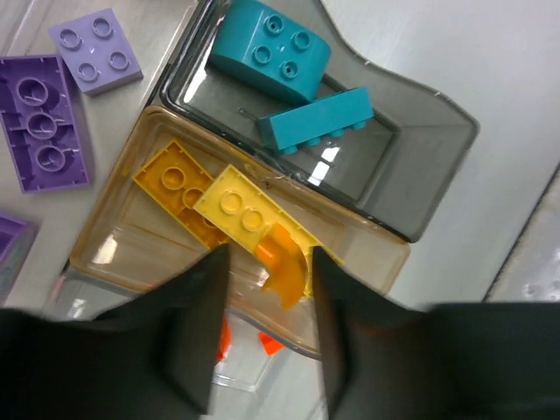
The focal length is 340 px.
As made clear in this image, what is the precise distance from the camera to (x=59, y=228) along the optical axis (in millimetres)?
197

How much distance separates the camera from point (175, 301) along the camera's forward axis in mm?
85

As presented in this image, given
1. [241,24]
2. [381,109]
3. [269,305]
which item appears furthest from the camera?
[381,109]

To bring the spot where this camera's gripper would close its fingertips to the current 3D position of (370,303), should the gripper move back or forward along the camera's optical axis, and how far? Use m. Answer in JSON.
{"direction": "back", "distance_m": 0.066}

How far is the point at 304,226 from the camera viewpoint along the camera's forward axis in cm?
24.5

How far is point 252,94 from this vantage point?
0.213 metres

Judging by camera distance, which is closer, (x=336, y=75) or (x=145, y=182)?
(x=145, y=182)

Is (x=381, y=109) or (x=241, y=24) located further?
(x=381, y=109)

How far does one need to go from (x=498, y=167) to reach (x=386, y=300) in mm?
265

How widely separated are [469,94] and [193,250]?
239 millimetres

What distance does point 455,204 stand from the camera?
0.931 ft

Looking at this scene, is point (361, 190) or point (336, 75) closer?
point (336, 75)

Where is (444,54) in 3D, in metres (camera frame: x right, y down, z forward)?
(0.120, -0.118, 0.250)

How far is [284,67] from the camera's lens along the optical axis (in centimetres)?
17.6

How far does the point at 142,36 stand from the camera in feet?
0.621

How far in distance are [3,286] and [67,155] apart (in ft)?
0.255

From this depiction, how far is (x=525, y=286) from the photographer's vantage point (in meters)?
0.333

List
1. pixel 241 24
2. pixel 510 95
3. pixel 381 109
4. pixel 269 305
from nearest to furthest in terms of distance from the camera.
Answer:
pixel 241 24
pixel 269 305
pixel 381 109
pixel 510 95

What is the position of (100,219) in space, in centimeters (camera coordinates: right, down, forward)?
(-8.1, 0.2, 15.2)

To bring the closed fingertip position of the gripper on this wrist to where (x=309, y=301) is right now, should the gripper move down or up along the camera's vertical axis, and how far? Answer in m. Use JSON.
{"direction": "down", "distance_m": 0.046}

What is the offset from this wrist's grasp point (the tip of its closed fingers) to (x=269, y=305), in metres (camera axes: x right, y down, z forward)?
(-0.003, 0.042, 0.070)

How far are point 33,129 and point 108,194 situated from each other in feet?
0.199

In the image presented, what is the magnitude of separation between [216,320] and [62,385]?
3.03 inches

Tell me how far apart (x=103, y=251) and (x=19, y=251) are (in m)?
0.041

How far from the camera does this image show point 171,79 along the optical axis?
146 mm

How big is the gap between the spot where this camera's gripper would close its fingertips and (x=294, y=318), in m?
0.088

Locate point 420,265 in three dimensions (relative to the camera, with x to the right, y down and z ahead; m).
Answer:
(0.116, 0.043, 0.287)
